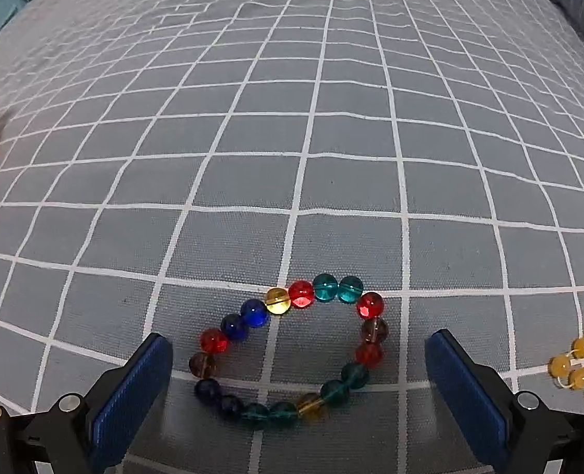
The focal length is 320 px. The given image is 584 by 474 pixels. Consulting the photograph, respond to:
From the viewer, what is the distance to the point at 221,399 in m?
0.096

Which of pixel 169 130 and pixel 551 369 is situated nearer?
pixel 551 369

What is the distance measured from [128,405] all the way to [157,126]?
16.4cm

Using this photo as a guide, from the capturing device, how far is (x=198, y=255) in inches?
5.12

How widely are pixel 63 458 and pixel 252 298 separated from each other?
0.088 meters

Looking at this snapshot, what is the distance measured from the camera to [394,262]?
0.416 feet

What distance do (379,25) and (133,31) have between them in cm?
28.5

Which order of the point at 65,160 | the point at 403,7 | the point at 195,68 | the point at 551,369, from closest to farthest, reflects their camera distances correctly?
the point at 551,369 < the point at 65,160 < the point at 195,68 < the point at 403,7

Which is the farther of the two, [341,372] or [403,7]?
[403,7]

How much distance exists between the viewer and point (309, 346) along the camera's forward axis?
109 millimetres

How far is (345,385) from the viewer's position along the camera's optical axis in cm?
9.9

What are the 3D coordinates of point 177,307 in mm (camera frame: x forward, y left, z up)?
(117, 45, -27)

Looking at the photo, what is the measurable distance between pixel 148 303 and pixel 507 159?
212 millimetres

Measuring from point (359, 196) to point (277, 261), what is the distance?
5.0 cm

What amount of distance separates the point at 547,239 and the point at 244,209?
0.160m

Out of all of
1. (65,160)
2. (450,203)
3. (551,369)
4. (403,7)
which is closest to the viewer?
(551,369)

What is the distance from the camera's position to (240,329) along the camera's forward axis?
110mm

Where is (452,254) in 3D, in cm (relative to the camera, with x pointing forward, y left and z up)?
(12.8, -7.0, -0.7)

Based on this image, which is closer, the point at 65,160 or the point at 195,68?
the point at 65,160

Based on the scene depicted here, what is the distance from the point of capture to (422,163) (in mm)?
157

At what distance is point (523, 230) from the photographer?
5.27 inches

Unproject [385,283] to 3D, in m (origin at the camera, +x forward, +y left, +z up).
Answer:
(0.122, -0.037, -0.018)

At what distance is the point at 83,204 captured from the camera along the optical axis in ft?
0.484
